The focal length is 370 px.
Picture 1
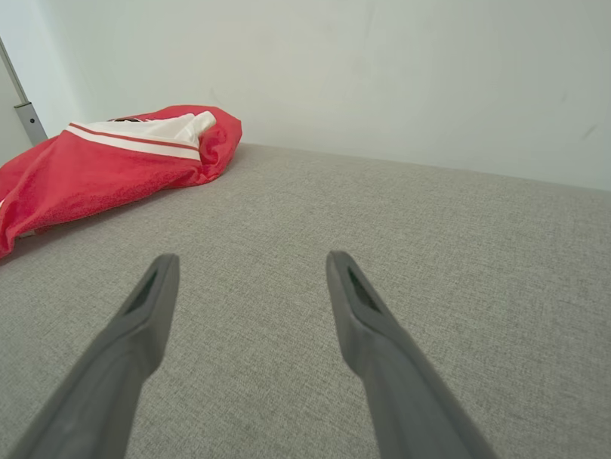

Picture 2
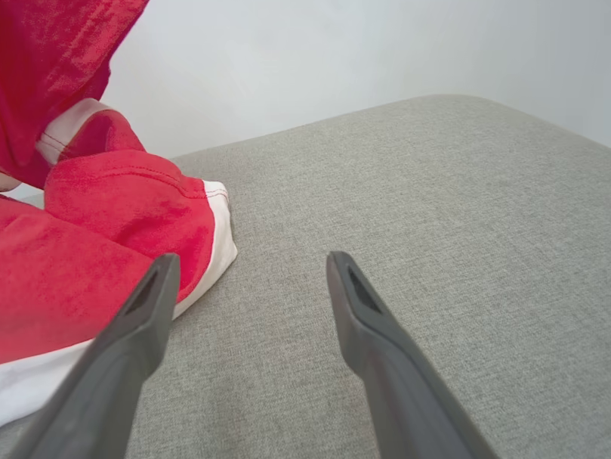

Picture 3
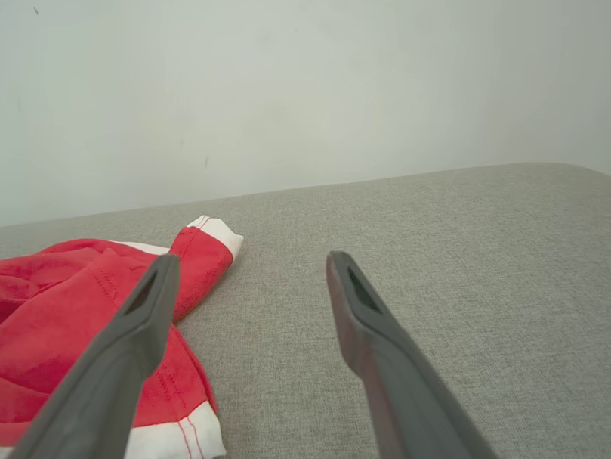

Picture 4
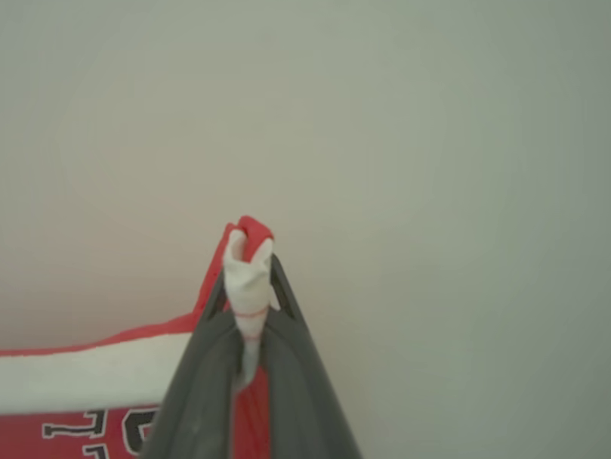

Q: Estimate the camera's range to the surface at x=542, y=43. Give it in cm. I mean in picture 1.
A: About 43.6 centimeters
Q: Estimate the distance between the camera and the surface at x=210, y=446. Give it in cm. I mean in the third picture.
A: About 15.9 centimeters
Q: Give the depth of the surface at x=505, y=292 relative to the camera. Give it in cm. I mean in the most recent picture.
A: About 20.9 centimeters
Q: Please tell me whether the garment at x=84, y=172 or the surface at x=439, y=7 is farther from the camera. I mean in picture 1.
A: The surface at x=439, y=7
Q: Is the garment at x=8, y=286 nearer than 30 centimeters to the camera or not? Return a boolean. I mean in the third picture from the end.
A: True
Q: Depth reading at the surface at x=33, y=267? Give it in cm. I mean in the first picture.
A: About 29.5 centimeters
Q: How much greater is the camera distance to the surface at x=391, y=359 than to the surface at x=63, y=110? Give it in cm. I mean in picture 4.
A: About 4.6 centimeters
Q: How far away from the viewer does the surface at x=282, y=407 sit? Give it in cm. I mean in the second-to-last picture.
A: About 18.7 centimeters
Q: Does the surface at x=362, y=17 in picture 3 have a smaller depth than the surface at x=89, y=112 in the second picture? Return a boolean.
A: False
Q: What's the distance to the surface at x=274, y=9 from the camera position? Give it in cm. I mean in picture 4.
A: About 16.7 centimeters
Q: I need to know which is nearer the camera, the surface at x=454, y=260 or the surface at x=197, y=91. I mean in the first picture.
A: The surface at x=454, y=260
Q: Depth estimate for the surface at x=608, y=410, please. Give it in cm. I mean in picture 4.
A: About 23.5 centimeters
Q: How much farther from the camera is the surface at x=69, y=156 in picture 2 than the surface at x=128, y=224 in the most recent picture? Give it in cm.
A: 3.8 centimeters
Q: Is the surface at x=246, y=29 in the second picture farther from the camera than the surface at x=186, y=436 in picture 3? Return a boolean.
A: True
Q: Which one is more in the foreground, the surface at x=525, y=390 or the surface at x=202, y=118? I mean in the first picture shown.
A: The surface at x=525, y=390
